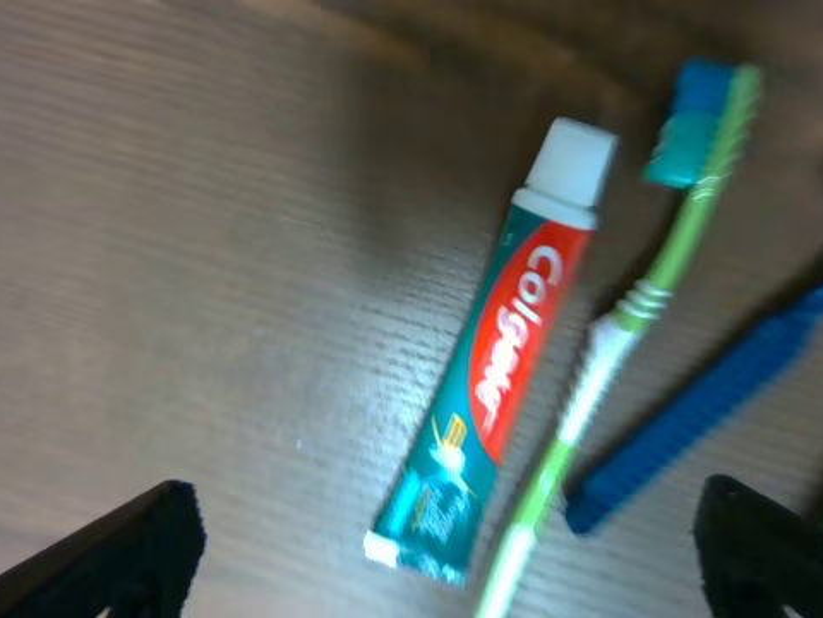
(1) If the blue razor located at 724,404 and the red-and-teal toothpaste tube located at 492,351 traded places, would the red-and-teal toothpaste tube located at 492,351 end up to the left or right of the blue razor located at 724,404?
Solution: Right.
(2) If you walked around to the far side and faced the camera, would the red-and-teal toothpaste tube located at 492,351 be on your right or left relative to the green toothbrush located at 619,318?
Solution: Right.
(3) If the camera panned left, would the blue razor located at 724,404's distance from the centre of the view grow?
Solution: Yes.
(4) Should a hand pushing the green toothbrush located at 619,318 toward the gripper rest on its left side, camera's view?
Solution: No.
